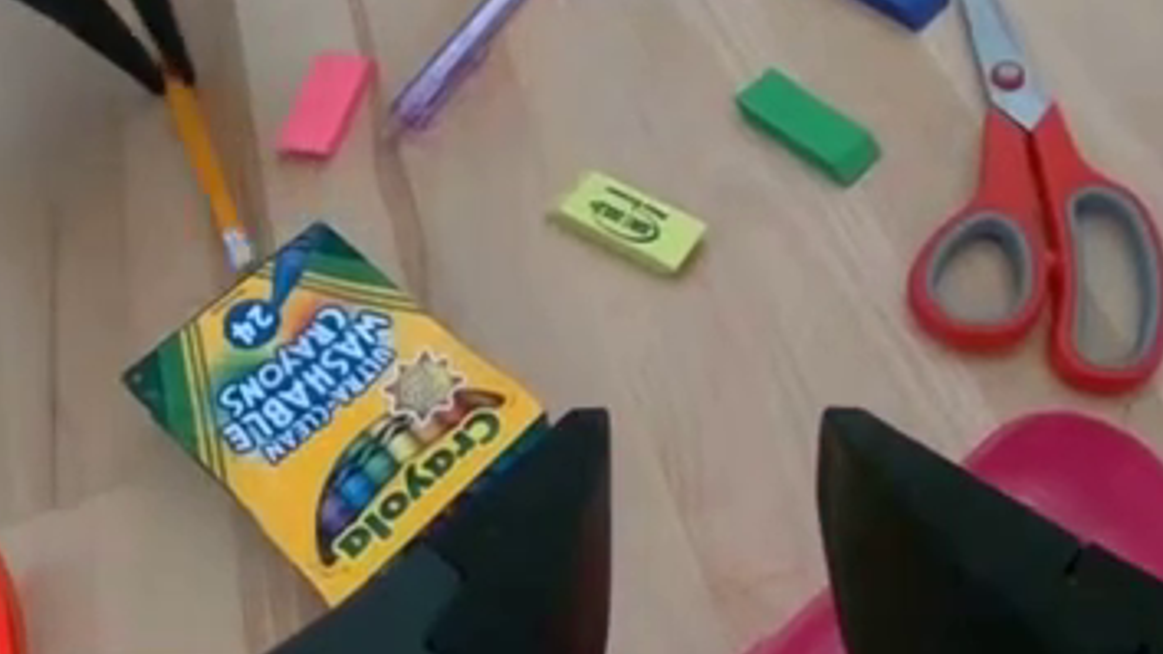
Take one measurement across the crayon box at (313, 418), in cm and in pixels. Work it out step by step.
Actual size ≈ 6.8 cm
Opposite edges: (235, 493), (426, 313)
Size in the image = √((426 − 235)² + (493 − 313)²) = 262 px
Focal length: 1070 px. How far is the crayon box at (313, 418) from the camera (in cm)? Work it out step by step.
Depth = focal length × actual size ÷ size in the image = 1070 × 6.8 ÷ 262 = 27.8 cm
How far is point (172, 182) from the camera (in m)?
0.361
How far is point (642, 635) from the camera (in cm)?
27.0
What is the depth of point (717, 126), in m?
0.361
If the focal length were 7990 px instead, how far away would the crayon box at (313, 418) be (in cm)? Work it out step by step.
Depth = focal length × actual size ÷ size in the image = 7990 × 6.8 ÷ 262 = 207.4 cm
